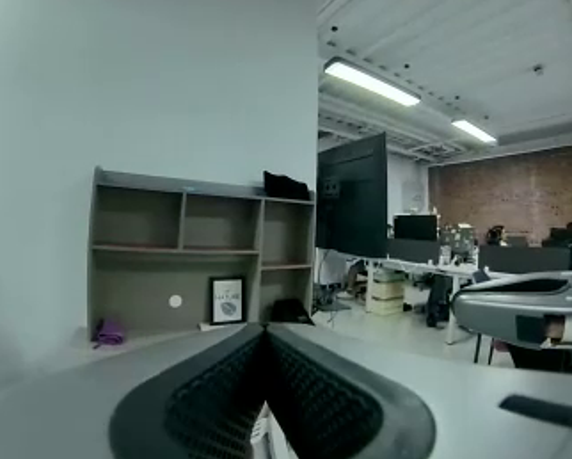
(1) How far does the surface at (208,4) lie from the point of view of this shot?
[A] 23 centimeters [B] 99 centimeters [C] 61 centimeters [D] 38 centimeters
Solution: B
(2) How far does the camera sit from the surface at (414,150)?
[A] 258 centimeters [B] 476 centimeters
Solution: B
(3) The surface at (295,287): less than 60 centimeters from camera?
[A] No [B] Yes
Solution: A
(4) Which of the surface at (247,292) or the surface at (91,164) is the shorter distance from the camera?
[A] the surface at (247,292) [B] the surface at (91,164)
Solution: B
(5) Compute the depth of the surface at (146,297) in camera coordinates.
[A] 98 centimeters [B] 49 centimeters [C] 196 centimeters [D] 24 centimeters
Solution: A
(6) How far from the camera would you say the surface at (182,50) is?
[A] 461 centimeters [B] 96 centimeters [C] 210 centimeters
Solution: B
